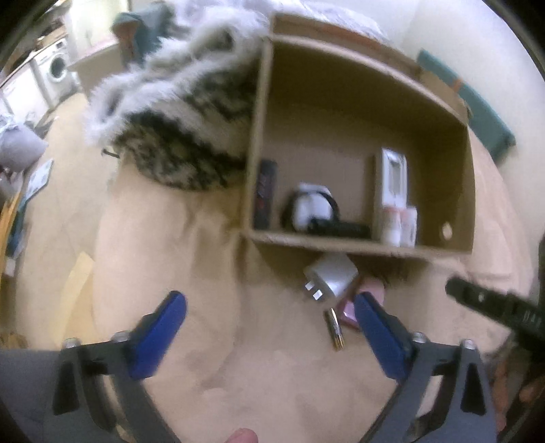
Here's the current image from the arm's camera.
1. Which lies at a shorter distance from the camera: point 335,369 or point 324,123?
point 335,369
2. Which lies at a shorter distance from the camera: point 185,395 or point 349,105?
point 185,395
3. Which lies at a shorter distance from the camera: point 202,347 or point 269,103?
point 202,347
